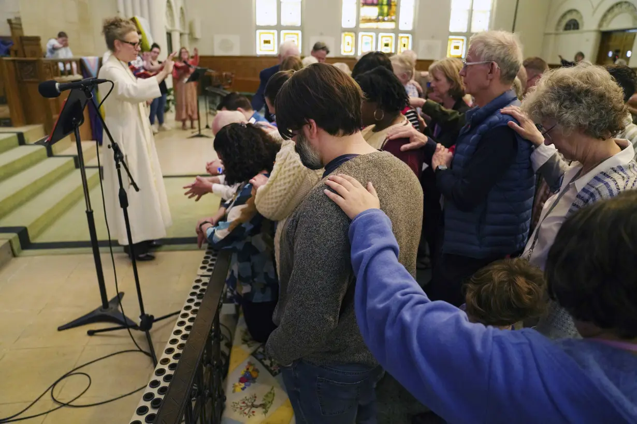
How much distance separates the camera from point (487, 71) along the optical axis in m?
1.91

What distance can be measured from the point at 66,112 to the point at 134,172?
1095mm

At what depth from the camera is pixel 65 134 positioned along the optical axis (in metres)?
2.34

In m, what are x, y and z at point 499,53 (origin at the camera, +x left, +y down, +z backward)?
(-0.78, -0.69, -1.88)

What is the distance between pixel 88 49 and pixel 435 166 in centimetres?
963

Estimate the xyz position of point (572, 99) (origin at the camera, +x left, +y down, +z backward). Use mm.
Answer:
(-791, -351, -1357)

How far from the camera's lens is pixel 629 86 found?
2266mm

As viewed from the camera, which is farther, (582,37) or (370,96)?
(582,37)

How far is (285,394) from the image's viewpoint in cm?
214

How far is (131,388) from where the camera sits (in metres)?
2.29

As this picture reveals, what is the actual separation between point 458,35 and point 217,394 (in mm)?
16926

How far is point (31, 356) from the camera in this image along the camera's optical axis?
2480mm

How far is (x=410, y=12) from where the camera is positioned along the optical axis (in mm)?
16016

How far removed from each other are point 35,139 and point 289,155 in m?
5.40

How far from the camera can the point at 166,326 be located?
9.12 feet

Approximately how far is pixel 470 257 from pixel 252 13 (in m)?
15.4

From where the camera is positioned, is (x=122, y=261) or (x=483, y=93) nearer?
(x=483, y=93)

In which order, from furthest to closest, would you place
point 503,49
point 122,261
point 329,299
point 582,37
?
point 582,37 > point 122,261 > point 503,49 > point 329,299

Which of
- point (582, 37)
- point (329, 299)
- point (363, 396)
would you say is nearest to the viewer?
point (329, 299)

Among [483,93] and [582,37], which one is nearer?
[483,93]

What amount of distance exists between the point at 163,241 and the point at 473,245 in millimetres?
2878

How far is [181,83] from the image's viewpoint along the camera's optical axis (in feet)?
30.1

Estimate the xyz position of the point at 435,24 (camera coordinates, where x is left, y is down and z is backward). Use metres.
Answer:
(-4.22, -6.75, -15.65)
